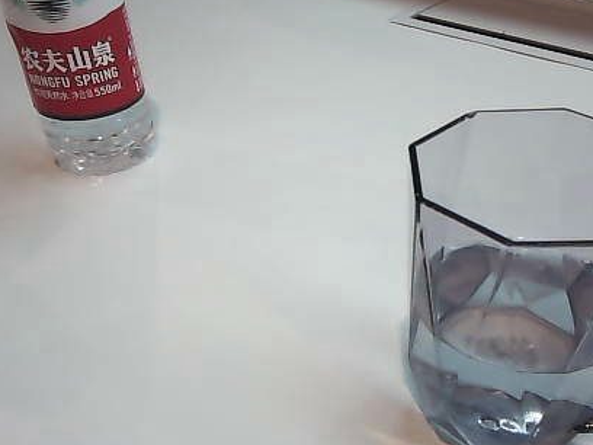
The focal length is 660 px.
Quick check: how far is the mug near column 550, row 291 from the bottle near column 69, row 50? I need it in millimeters. Digits only.
289
ok so the mug near column 550, row 291 and the bottle near column 69, row 50, which one is further away from the camera in this shot
bottle
Point column 188, row 234 is it farther from camera than point column 311, row 393? Yes or no?
yes
Point column 151, row 31 — depth? I need it in millimeters. Digits only.
609
Camera-wise, point column 579, row 226 or point column 234, row 117, which is closer?
point column 579, row 226
camera to point column 237, row 314 distance pls
I need it in millimeters. Digits only.
305
What is the true 3D distance from point column 237, row 314 to point column 579, row 226? I need it in millimeters. Digits only.
152
Guess how far point column 461, row 191 is from the lens. I need it in millimeters. Digits only.
240
